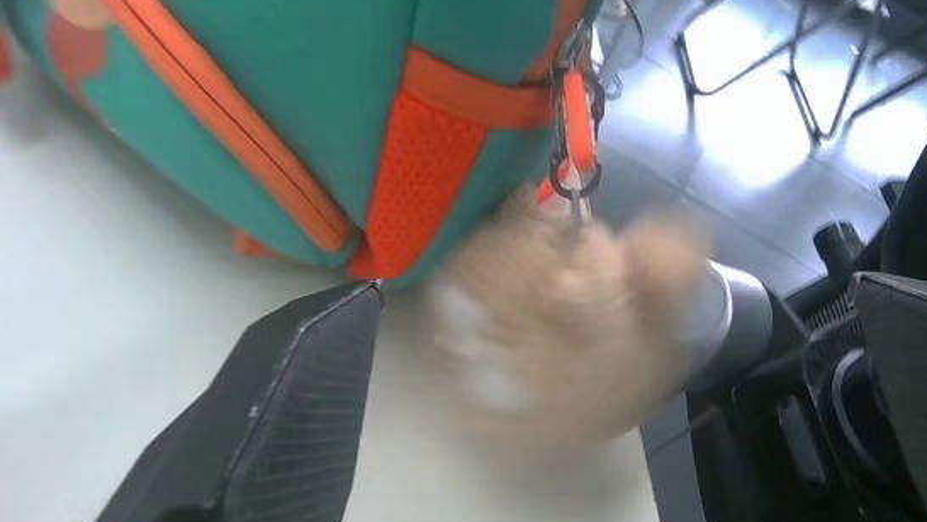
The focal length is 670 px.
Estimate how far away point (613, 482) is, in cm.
25.1
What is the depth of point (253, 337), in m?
0.077
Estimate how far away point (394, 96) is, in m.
0.171
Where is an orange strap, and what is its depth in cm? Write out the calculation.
Position in the image: (157, 34)
Opposite edges: (153, 65), (189, 34)
Size in pixels = sqrt((189 - 153)^2 + (65 - 34)^2) = 48 px
True size: about 1.3 cm
Distance from the camera = focal length * true size / size in pixels = 670 * 1.3 / 48 = 18.1 cm
